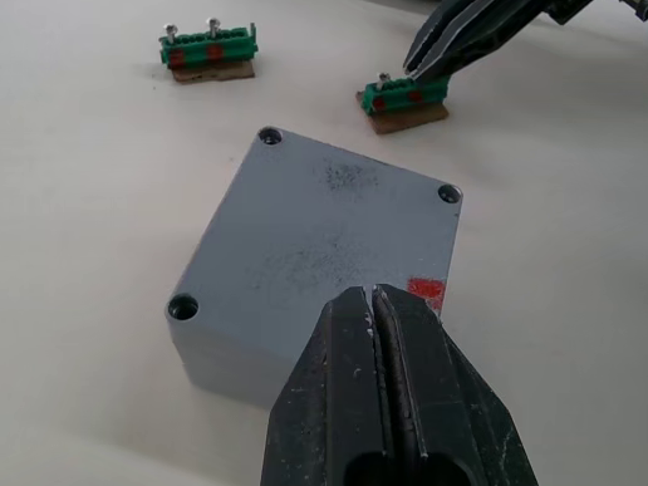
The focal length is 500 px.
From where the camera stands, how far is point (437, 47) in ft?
0.754

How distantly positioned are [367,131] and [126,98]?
113 millimetres

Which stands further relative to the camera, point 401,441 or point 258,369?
point 258,369

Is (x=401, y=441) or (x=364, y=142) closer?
(x=401, y=441)

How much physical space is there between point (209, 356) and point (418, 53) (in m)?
0.181

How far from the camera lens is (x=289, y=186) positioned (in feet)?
0.478

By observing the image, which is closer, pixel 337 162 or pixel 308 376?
pixel 308 376

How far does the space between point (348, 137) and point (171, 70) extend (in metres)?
0.093

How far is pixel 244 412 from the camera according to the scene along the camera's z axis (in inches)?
6.07

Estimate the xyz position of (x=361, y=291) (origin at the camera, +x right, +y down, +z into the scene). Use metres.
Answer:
(0.007, 0.009, 0.096)

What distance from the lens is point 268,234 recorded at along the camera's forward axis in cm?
13.5

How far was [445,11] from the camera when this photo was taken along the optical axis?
0.770 feet

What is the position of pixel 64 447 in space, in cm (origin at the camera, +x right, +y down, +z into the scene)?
(-7.6, 6.0, 14.1)

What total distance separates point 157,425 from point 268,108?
5.97 inches

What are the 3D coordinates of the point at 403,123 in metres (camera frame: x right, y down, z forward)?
(0.038, -0.057, 0.237)

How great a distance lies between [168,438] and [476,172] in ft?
0.557

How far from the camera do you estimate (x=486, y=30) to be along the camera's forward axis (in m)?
0.216

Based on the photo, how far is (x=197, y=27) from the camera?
26.3 centimetres

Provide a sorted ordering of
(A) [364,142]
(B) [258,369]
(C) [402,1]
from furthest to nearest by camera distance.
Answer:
(C) [402,1] → (A) [364,142] → (B) [258,369]

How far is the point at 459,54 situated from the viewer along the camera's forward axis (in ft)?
0.740

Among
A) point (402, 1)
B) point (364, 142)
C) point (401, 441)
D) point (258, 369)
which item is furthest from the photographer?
point (402, 1)

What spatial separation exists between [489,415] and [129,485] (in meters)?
0.117

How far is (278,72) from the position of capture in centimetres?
25.2
